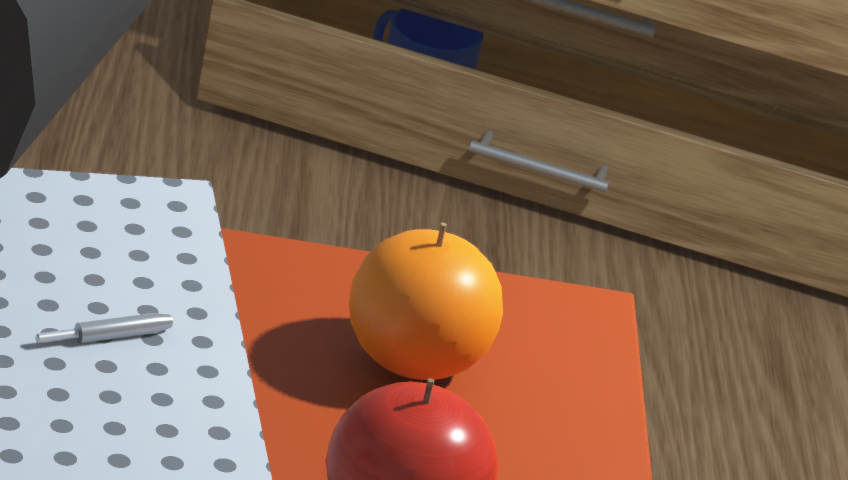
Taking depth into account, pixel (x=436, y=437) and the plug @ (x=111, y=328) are 6.8 inches apart.
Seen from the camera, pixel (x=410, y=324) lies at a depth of 46.5 inches.
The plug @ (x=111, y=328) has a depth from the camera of 46.9 inches.
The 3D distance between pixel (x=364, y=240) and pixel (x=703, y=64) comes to 13.8 inches.
